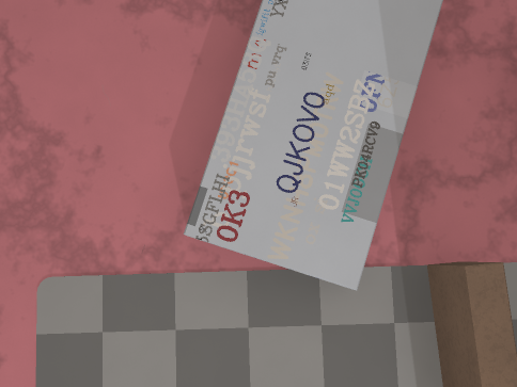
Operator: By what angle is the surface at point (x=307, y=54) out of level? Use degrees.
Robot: 0
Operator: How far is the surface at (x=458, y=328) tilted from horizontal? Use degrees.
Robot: 90
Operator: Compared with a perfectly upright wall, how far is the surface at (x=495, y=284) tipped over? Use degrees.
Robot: 90
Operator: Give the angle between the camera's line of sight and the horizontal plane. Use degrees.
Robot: 82
